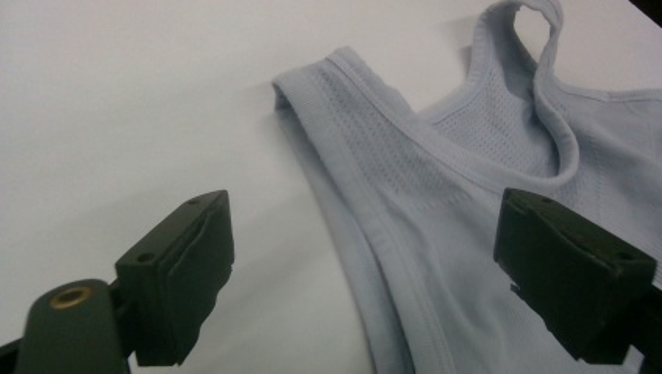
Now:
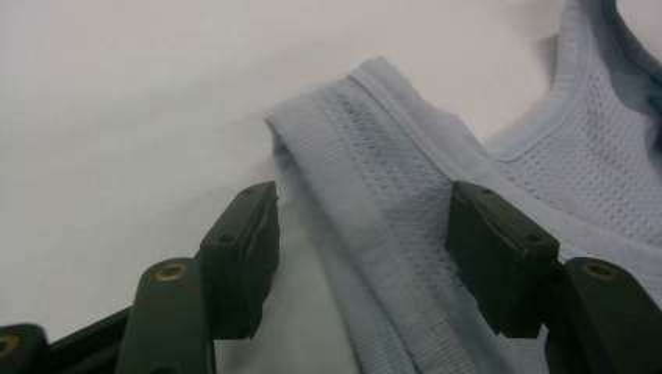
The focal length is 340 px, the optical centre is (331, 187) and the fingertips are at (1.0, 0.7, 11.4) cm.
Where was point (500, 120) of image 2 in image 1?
[429, 102]
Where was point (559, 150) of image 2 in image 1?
[466, 119]
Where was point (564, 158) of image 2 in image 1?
[469, 125]
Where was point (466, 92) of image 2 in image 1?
[406, 81]
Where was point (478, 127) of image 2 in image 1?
[413, 100]
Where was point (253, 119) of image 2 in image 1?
[256, 89]
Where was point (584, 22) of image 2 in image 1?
[488, 36]
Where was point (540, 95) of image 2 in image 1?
[458, 84]
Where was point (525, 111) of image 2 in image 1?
[447, 97]
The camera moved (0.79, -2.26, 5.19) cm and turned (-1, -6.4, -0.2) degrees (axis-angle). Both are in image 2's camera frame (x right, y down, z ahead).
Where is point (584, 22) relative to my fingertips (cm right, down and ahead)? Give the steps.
Same point in image 1: (488, 36)
Lens distortion: small
Without the rotation = (488, 36) rotated by (1, 6.4, 0.2) degrees = (539, 20)
Disparity in x = 539 − 584 = -45 px
Pixels from centre = 539 − 331 = 208 px
Depth = (focal length × move right − pixels from centre × move ahead) ÷ disparity = (340 × 0.79 − 208 × 5.19) ÷ (-45) = (268.6 − 1079.52) ÷ (-45) = -810.92 ÷ (-45) = 18.0 cm
Right of the camera ≈ 13.6 cm
Down from the camera ≈ -8.8 cm
Offset = (right, down, depth) − fingertips = (13.6, -8.8, 18.0) − (1.0, 0.7, 11.4) = (12.6, -9.5, 6.6) cm
Between the fingers? no
